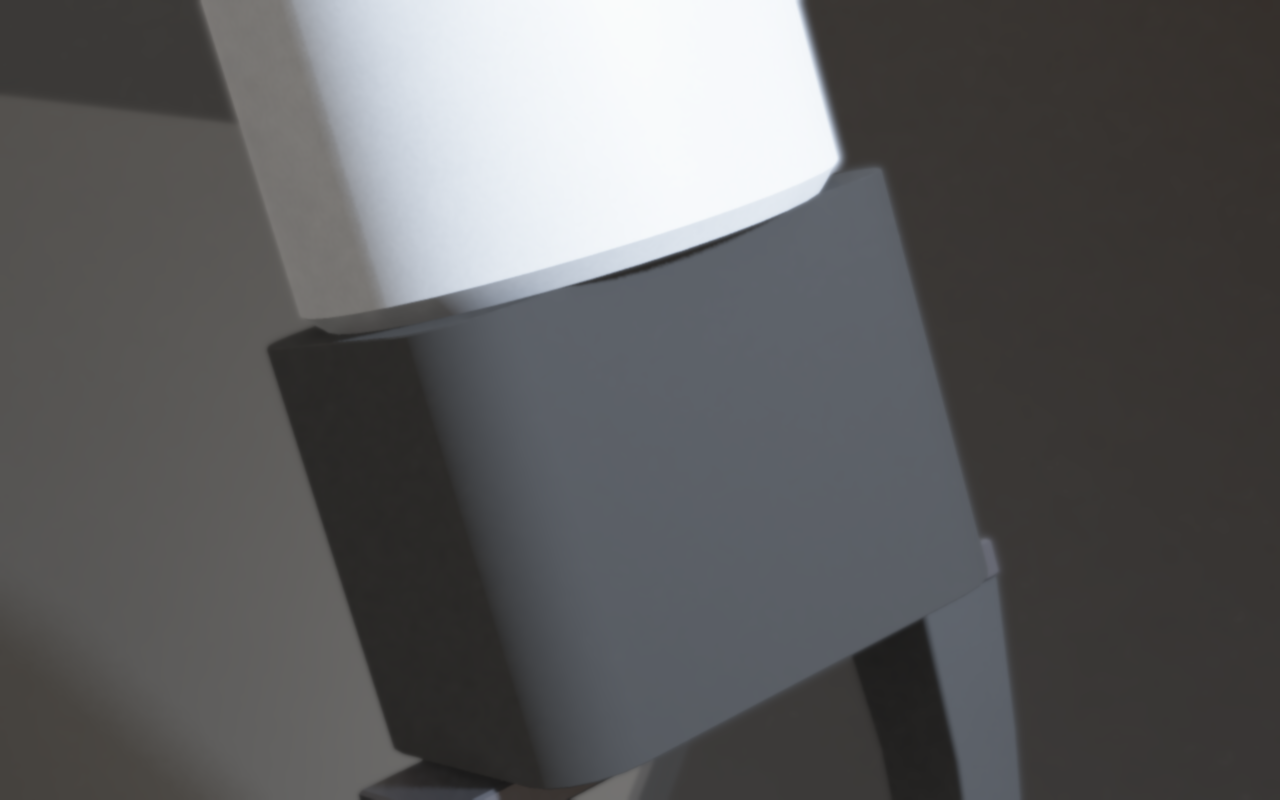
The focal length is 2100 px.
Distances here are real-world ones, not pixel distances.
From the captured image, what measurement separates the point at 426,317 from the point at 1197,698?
67.49 inches

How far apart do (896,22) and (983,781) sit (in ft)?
9.266

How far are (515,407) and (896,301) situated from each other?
60 mm

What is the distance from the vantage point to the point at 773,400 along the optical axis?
0.266 m

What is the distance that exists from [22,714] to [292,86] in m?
0.331

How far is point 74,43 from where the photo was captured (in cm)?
304.1

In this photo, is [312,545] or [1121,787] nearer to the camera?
[312,545]

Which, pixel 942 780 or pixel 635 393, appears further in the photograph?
pixel 942 780

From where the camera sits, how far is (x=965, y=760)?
308 millimetres

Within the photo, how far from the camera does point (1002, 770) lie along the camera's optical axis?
31.2 cm

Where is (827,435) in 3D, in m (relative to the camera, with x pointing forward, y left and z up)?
(0.271, -0.024, -0.005)

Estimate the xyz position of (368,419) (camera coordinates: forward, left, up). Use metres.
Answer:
(0.260, 0.034, -0.002)

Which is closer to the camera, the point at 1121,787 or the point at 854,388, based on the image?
the point at 854,388

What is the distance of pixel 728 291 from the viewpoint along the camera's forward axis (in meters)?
0.262

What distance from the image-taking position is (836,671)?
1902 mm

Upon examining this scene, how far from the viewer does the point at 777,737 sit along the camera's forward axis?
6.012 feet

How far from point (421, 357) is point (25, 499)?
0.400 m

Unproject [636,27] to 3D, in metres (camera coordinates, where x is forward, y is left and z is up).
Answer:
(0.244, 0.000, 0.043)

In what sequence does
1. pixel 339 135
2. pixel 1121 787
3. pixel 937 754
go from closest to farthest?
pixel 339 135 → pixel 937 754 → pixel 1121 787

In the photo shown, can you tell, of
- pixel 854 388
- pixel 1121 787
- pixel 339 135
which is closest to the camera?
pixel 339 135

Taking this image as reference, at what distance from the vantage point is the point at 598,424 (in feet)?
0.824

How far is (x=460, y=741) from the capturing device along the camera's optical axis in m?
0.269

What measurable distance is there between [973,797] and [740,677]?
0.064 m
